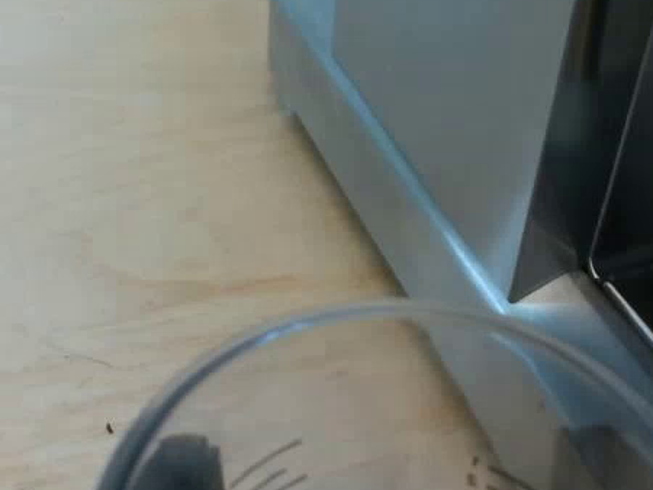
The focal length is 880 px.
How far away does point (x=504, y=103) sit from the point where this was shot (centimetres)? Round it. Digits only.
19
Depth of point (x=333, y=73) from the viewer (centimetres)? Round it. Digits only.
27
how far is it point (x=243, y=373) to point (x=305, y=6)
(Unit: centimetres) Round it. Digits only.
23
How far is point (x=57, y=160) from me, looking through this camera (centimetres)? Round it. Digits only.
31
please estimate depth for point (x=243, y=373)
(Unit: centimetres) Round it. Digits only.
10
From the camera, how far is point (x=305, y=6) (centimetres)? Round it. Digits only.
30
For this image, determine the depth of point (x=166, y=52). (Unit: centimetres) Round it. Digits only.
38
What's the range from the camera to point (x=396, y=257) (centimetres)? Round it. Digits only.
25
